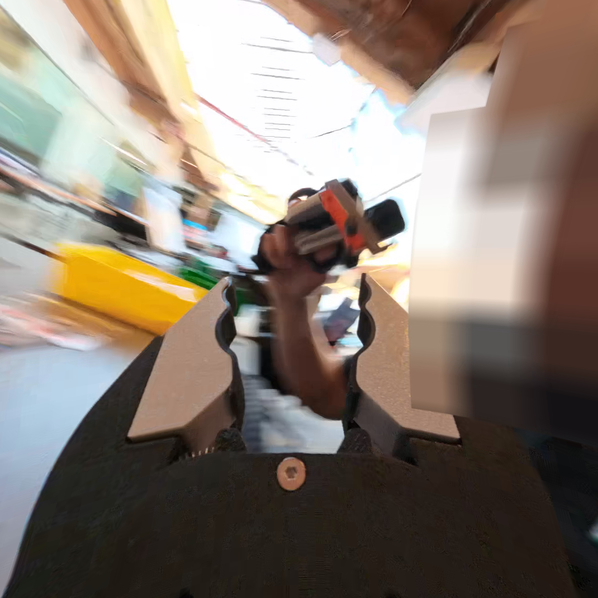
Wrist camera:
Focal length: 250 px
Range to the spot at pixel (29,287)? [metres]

roughly 0.516 m

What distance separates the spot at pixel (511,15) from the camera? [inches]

roughly 64.7 in

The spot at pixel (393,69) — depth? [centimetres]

roughly 216.0 cm

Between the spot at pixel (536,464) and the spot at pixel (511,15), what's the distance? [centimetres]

roughly 273.3 cm

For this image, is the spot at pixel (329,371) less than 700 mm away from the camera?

yes

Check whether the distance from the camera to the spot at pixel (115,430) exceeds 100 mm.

no

